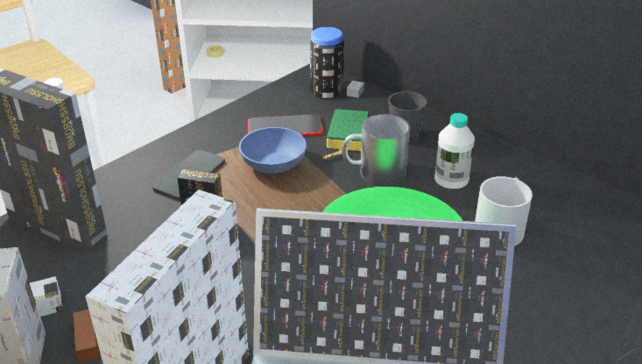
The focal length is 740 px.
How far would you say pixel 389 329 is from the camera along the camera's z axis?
1031mm

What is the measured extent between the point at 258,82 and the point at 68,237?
1532 mm

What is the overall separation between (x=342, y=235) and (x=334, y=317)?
4.74 inches

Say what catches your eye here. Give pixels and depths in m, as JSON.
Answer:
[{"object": "jar", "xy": [327, 62], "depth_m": 1.608}, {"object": "sponge", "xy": [346, 127], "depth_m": 1.516}, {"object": "cup", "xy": [410, 116], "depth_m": 1.467}, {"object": "box", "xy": [11, 315], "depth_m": 0.953}]

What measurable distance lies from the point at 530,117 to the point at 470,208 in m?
0.250

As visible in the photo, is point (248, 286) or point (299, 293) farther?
point (248, 286)

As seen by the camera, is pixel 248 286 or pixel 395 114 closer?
pixel 248 286

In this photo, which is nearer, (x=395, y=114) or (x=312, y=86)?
(x=395, y=114)

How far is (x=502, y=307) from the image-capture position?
1.010 meters

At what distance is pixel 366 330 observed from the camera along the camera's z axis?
1.034 metres

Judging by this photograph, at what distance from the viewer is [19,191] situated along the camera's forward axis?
4.127ft

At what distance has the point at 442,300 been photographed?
3.329 feet

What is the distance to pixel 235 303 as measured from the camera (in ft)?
3.224

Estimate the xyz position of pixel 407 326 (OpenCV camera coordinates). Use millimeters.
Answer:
(120, 200, 1028)

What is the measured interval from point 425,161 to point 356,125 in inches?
6.37

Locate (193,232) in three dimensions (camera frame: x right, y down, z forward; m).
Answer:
(-0.148, 0.059, 0.855)

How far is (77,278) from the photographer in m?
1.202

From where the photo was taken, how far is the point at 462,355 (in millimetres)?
1029
